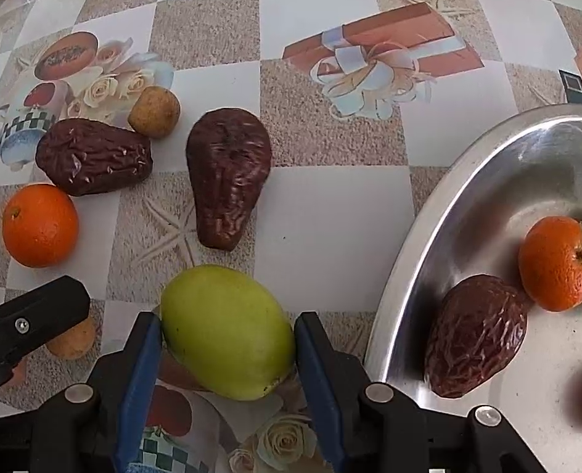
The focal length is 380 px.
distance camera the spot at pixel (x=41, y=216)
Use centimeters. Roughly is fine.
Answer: 13 centimeters
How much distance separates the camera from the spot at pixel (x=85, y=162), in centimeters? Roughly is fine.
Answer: 14 centimeters
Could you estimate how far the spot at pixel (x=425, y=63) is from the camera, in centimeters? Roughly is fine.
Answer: 17 centimeters
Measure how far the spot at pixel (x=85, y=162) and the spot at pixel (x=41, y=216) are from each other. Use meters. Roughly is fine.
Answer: 0.03 meters
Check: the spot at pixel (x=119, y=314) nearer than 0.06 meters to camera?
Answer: No
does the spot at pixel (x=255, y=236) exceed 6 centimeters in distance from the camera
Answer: Yes
